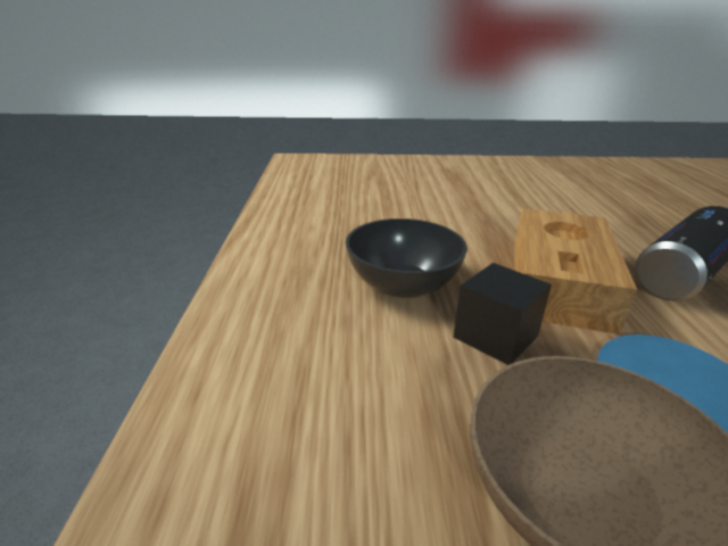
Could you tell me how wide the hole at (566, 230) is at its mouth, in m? 0.039
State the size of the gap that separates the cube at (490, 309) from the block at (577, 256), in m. 0.011
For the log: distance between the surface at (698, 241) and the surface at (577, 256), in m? 0.102
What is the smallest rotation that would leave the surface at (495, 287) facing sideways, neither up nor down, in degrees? 90
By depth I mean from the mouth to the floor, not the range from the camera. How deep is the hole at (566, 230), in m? 0.009
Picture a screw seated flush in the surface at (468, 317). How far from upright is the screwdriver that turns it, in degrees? 90
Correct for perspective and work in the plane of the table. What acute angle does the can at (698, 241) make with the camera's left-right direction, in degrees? 42
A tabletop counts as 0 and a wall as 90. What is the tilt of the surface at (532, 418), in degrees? 32
